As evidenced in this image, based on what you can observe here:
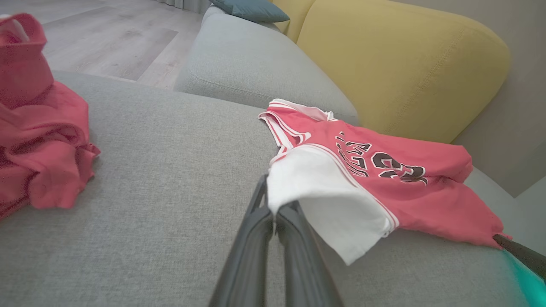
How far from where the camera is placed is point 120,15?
69.05 inches

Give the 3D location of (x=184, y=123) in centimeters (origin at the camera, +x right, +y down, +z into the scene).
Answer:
(-11.4, -5.1, 26.6)

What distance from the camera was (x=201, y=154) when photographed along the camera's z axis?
0.748ft

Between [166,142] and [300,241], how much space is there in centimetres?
20.9

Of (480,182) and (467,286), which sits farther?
(480,182)

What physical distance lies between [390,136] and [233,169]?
308 millimetres

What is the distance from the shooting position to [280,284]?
0.15 meters

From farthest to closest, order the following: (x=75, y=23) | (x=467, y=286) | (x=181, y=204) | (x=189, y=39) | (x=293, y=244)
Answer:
(x=189, y=39) → (x=75, y=23) → (x=467, y=286) → (x=181, y=204) → (x=293, y=244)

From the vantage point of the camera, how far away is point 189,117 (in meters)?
0.28

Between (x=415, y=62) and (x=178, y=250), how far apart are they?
701 mm

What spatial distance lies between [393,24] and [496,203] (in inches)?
23.52

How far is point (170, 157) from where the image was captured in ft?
0.70

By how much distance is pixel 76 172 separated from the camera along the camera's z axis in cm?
14.1

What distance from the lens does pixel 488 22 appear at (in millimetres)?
651

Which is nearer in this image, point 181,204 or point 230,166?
point 181,204

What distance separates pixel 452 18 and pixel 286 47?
2.161 ft

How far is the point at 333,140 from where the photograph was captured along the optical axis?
0.33 meters

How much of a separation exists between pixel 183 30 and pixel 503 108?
239.3 centimetres

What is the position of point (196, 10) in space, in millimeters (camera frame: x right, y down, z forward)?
(-1089, -2171, 2889)

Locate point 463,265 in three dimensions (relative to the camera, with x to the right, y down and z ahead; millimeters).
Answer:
(216, 117, 226)

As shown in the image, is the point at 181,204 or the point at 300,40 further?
the point at 300,40

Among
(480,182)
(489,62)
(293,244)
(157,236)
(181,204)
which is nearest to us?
(293,244)

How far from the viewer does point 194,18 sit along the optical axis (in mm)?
2605
